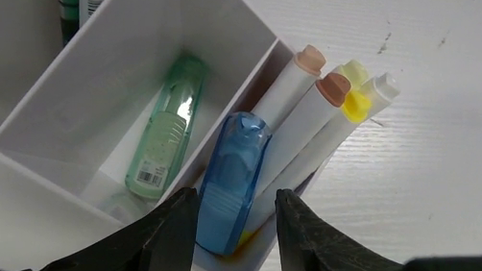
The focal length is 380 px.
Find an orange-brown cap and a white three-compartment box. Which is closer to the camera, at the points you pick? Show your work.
Orange-brown cap: at (334, 86), depth ≈ 13.5 cm
White three-compartment box: at (67, 138), depth ≈ 15.7 cm
Compare the depths: 13.5 < 15.7
Answer: orange-brown cap
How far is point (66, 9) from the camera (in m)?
0.149
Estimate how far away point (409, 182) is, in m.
0.242
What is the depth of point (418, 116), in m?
0.249
